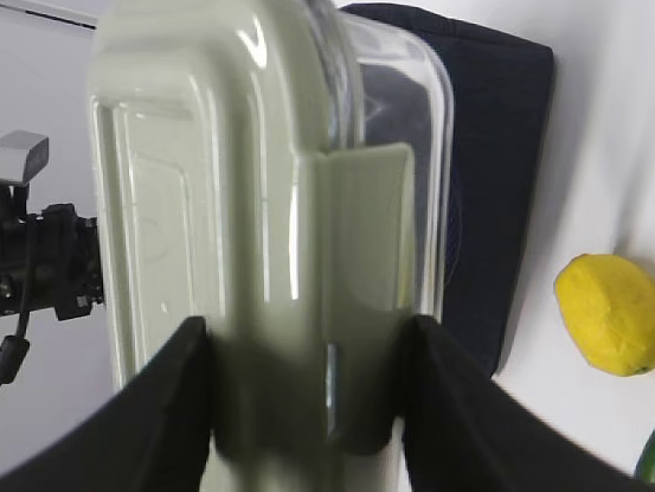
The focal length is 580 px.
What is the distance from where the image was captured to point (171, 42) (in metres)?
0.11

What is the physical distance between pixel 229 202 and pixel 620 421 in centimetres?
31.5

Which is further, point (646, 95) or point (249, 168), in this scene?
point (646, 95)

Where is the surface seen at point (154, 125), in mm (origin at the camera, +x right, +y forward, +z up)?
(-37, 123, 26)

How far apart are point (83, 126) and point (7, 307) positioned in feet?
1.27

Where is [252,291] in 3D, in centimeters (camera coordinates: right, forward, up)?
(-1.3, 10.1, -0.8)

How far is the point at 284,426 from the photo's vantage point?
102mm

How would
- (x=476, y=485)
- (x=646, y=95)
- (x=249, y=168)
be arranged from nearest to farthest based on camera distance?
(x=476, y=485) < (x=249, y=168) < (x=646, y=95)

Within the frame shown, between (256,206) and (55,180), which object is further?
(55,180)

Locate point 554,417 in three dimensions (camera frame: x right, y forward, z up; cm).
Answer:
(14.3, 37.6, -10.8)

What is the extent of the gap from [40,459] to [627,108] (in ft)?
1.19

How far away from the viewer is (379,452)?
0.11m

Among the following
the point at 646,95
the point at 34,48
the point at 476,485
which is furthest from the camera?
the point at 34,48

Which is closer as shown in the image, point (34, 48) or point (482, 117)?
point (482, 117)

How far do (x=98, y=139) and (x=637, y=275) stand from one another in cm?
27.8

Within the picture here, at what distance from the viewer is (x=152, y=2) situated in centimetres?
11.8

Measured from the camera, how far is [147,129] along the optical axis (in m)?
0.13

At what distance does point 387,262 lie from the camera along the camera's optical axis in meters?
0.10

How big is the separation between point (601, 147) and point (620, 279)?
9.7 centimetres

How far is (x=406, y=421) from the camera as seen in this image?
0.11 metres

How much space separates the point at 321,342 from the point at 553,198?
338 millimetres

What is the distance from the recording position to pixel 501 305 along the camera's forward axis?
0.41 m

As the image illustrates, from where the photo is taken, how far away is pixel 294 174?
0.299 feet
